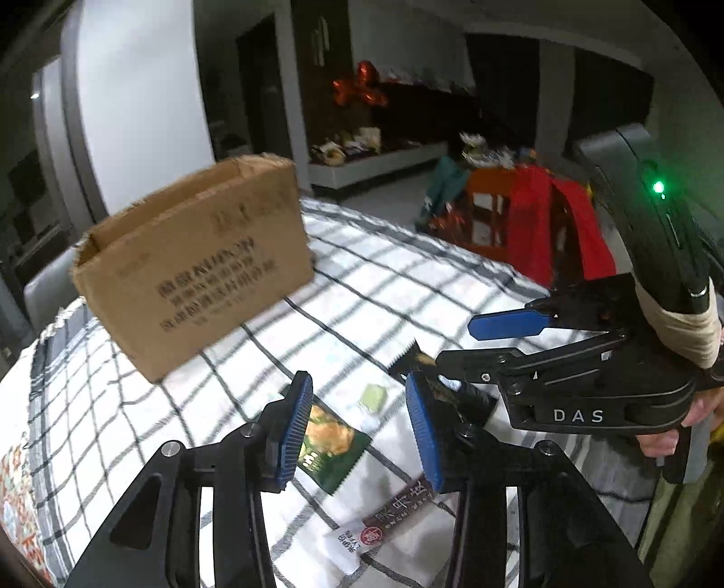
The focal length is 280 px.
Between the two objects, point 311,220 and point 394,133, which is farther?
point 394,133

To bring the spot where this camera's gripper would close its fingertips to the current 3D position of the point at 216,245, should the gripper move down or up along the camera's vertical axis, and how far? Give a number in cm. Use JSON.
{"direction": "up", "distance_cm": 9.1}

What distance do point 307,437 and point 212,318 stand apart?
15.7 cm

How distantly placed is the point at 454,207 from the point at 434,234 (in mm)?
71

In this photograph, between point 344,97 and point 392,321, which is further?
point 344,97

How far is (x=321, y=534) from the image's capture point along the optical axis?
13.8cm

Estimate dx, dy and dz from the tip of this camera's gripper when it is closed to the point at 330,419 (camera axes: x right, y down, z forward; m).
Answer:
(-0.021, 0.049, 0.065)

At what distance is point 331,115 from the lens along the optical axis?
7.029 feet

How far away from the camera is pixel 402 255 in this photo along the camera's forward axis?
1.206 ft

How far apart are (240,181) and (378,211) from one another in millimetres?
2142

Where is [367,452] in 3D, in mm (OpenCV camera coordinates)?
(6, 106, 184)

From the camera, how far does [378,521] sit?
13.3 cm

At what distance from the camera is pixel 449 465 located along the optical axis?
0.066 m

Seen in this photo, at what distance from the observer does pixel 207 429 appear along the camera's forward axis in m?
0.198

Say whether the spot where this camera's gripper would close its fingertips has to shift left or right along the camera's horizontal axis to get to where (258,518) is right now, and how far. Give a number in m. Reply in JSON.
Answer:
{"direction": "left", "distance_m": 0.025}

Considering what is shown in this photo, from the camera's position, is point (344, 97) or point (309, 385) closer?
point (309, 385)

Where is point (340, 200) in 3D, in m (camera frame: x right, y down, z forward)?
(-0.171, -0.980, 2.411)

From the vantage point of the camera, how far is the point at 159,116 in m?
0.780

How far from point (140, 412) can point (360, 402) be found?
0.228 meters

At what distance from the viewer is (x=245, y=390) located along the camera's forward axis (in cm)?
22.9

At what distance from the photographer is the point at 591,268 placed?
0.382 metres

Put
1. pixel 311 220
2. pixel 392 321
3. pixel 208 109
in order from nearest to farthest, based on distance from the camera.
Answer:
pixel 392 321
pixel 311 220
pixel 208 109

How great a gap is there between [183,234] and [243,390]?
147 mm

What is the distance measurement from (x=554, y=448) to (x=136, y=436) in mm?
316

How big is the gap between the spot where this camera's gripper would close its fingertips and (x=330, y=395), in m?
0.103

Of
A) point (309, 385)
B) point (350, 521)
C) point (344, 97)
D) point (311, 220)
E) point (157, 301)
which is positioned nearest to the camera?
point (309, 385)

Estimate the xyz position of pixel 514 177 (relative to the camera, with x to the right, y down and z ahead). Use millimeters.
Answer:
(333, -277, 480)
